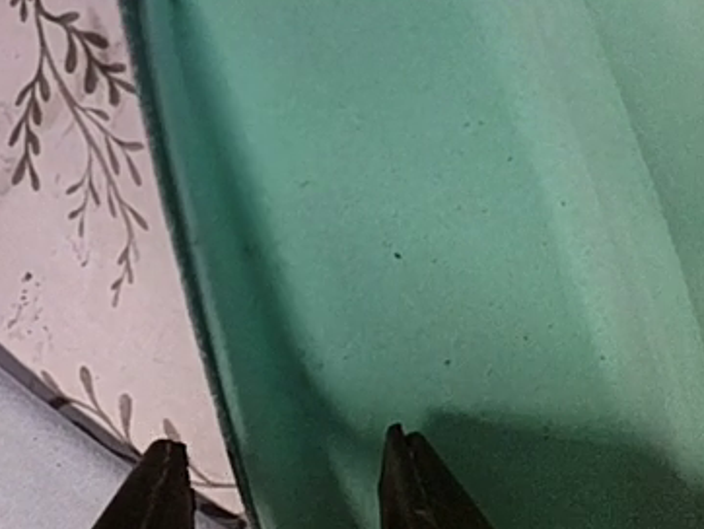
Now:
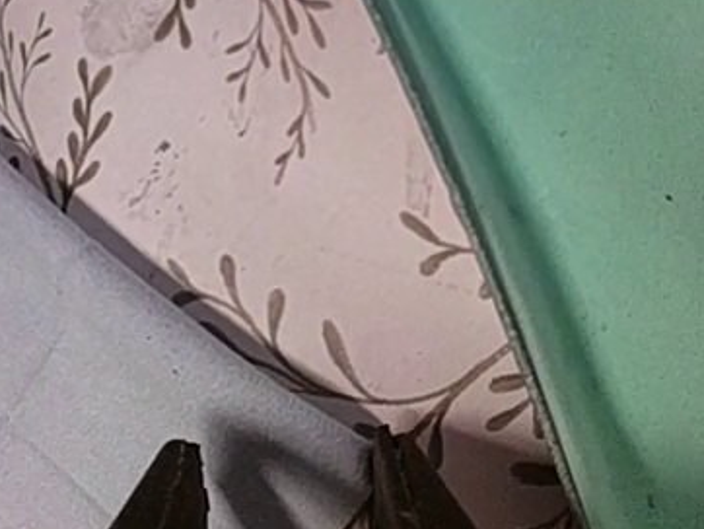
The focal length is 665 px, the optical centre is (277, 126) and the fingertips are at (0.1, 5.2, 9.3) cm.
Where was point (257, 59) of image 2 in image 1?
[90, 198]
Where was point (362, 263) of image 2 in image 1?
[185, 370]
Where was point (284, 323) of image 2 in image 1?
[134, 422]
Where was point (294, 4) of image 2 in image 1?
[115, 147]
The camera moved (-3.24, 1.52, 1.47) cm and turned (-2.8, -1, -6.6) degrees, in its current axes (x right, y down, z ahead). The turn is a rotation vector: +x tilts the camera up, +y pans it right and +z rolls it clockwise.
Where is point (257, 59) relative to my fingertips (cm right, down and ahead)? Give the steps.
Same point in image 1: (90, 198)
Lens distortion: small
Corrected for the turn = (90, 198) rotated by (2.8, 1, 6.6) degrees = (98, 144)
Shift in x = 98 − 257 = -159 px
Pixels from centre = 98 − 277 = -179 px
Depth = (focal length × move right − pixels from centre × move ahead) / shift = (665 × (-3.24) − (-179) × 1.47) / (-159) = (-2154.6 − (-263.13)) / (-159) = -1891.47 / (-159) = 11.9 cm
Right of the camera = (x − centre x) × depth / focal length = (257 − 277) × 11.9 / 665 = -0.4 cm
Down from the camera = (y − centre y) × depth / focal length = (59 − 126) × 11.9 / 665 = -1.2 cm
Offset = (right, down, depth) − fingertips = (-0.4, -1.2, 11.9) − (0.1, 5.2, 9.3) = (-0.5, -6.4, 2.6) cm
Between the fingers? no
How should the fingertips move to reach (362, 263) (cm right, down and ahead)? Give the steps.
Same point in image 1: (185, 370)
Lens distortion: noticeable, but triangulation still works here
Corrected for the turn = (185, 370) rotated by (2.8, 1, 6.6) degrees = (173, 322)
Shift in x = 173 − 362 = -189 px
Pixels from centre = 173 − 277 = -104 px
Depth = (focal length × move right − pixels from centre × move ahead) / shift = (665 × (-3.24) − (-104) × 1.47) / (-189) = (-2154.6 − (-152.88)) / (-189) = -2001.72 / (-189) = 10.6 cm
Right of the camera = (x − centre x) × depth / focal length = (362 − 277) × 10.6 / 665 = 1.4 cm
Down from the camera = (y − centre y) × depth / focal length = (263 − 126) × 10.6 / 665 = 2.2 cm
Offset = (right, down, depth) − fingertips = (1.4, 2.2, 10.6) − (0.1, 5.2, 9.3) = (1.3, -3.0, 1.3) cm
Between the fingers? no
